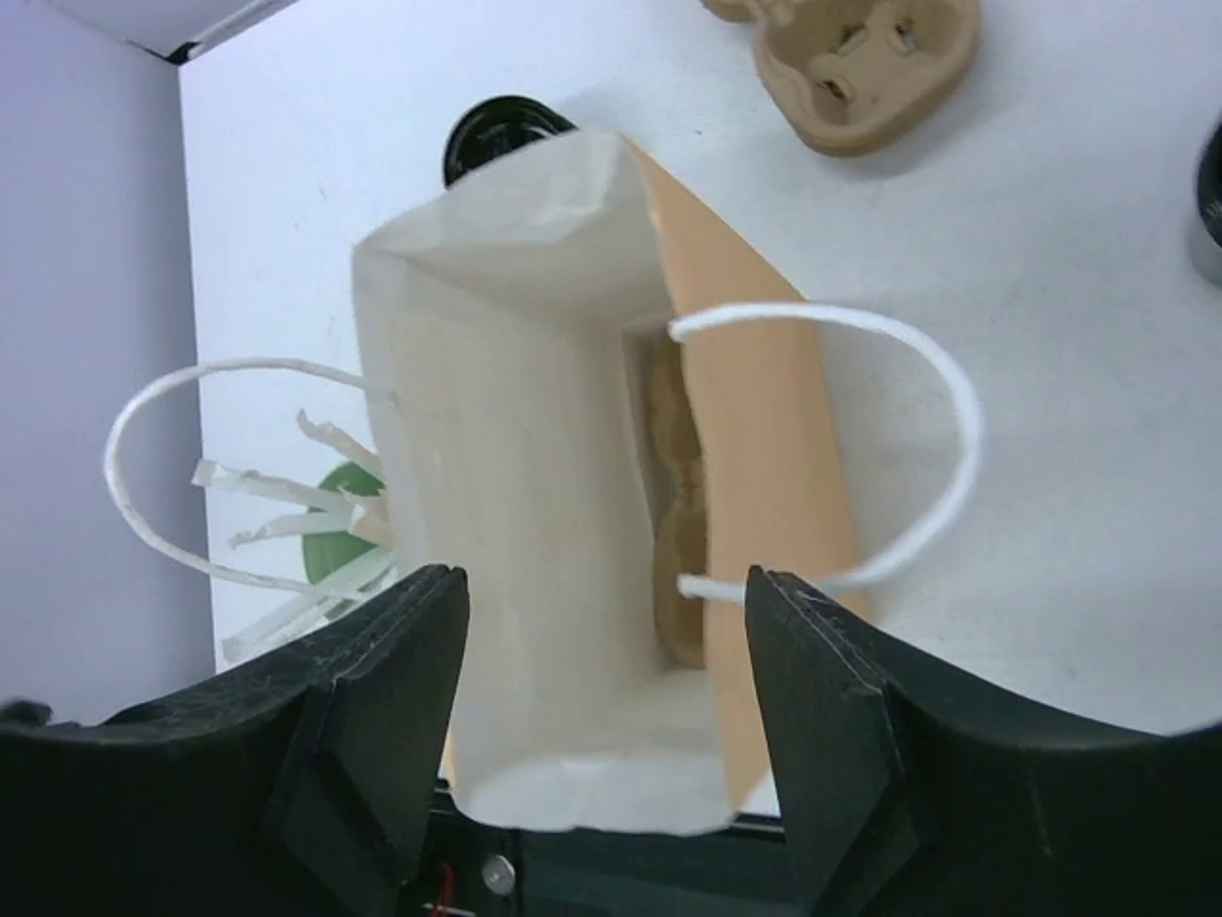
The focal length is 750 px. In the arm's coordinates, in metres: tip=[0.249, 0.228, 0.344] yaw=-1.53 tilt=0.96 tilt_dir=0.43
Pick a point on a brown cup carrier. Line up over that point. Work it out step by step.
Brown cup carrier: pixel (854, 71)
Going straight down, the gripper lands at: (870, 483)
Offset right in the image: about -0.007 m
Offset up in the image: about 0.244 m
Image right, in the arm's axes = (cos(yaw), sin(yaw)) = (cos(-1.53), sin(-1.53)) = (0.041, -0.999)
Image up, in the arm's axes = (-sin(yaw), cos(yaw)) = (0.999, 0.041)
Move = offset right * image right + offset up * image up = -0.007 * (0.041, -0.999) + 0.244 * (0.999, 0.041) = (0.243, 0.017) m
Goal = tip + move = (0.249, 0.228) + (0.243, 0.017) = (0.492, 0.245) m
Distance to move = sqrt(0.243^2 + 0.017^2) = 0.244 m
Lined up before moving (within 0.02 m)? 0.244 >= 0.02, so no
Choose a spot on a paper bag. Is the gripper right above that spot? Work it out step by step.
Paper bag: pixel (516, 300)
Going straight down, the gripper lands at: (870, 483)
Offset right in the image: about -0.130 m
Offset up in the image: about 0.089 m
Image right, in the arm's axes = (cos(yaw), sin(yaw)) = (cos(-1.53), sin(-1.53)) = (0.041, -0.999)
Image up, in the arm's axes = (-sin(yaw), cos(yaw)) = (0.999, 0.041)
Move = offset right * image right + offset up * image up = -0.130 * (0.041, -0.999) + 0.089 * (0.999, 0.041) = (0.084, 0.134) m
Goal = tip + move = (0.249, 0.228) + (0.084, 0.134) = (0.333, 0.362) m
Distance to move = sqrt(0.084^2 + 0.134^2) = 0.158 m
Lined up (within 0.02 m)? 0.158 >= 0.02, so no
